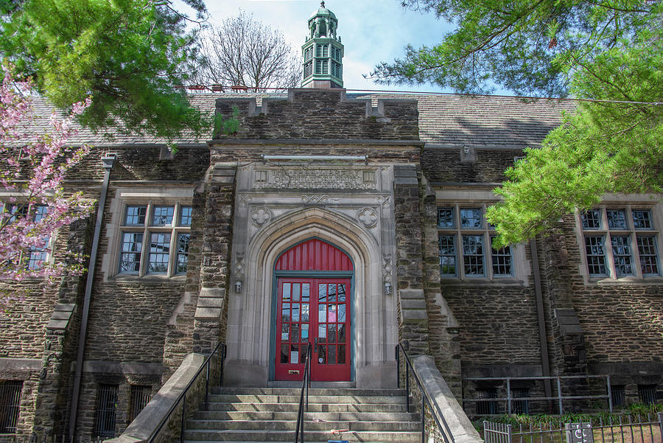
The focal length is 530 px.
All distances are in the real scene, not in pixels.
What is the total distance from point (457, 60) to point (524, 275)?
5.44 m

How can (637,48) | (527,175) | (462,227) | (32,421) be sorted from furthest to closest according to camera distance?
(462,227)
(32,421)
(527,175)
(637,48)

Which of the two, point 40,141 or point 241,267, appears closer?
point 40,141

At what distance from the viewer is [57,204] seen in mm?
8461

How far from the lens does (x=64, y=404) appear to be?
1082cm

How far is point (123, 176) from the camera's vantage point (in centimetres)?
1278

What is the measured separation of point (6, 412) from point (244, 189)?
6.95 meters

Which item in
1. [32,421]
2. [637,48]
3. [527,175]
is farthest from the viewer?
[32,421]

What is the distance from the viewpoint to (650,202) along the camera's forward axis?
12.8m

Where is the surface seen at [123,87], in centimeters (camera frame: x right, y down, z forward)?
(-367, -237, 927)

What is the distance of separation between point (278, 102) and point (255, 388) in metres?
5.92

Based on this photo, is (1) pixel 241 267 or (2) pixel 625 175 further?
(1) pixel 241 267

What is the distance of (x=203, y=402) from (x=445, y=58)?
709 cm

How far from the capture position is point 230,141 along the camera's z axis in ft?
35.8

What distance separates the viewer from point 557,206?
8844 mm

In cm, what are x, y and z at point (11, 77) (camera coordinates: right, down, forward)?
(-474, -213, 777)

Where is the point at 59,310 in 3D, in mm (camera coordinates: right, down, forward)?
(-5889, 1928, 11359)

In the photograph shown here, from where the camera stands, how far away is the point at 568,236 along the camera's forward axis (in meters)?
12.4

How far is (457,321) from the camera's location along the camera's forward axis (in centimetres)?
1106

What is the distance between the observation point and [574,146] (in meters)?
9.09

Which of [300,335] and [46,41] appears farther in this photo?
[300,335]

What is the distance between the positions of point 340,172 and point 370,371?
4.00 m

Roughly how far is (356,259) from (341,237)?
0.53 meters
